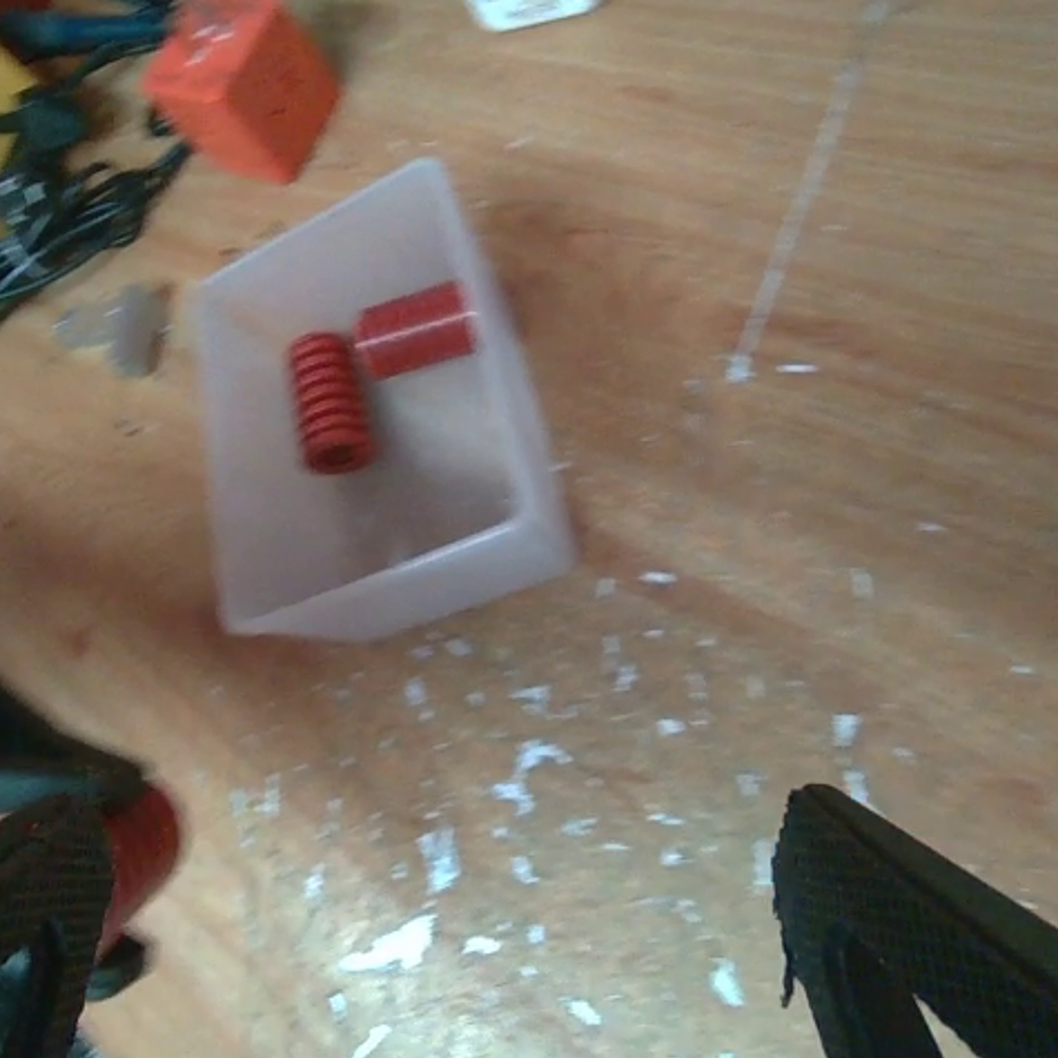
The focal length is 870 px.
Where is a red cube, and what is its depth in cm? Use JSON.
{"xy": [243, 92], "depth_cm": 38.9}
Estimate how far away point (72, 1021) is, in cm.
8.8
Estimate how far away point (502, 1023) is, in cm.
27.4
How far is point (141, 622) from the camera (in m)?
0.394
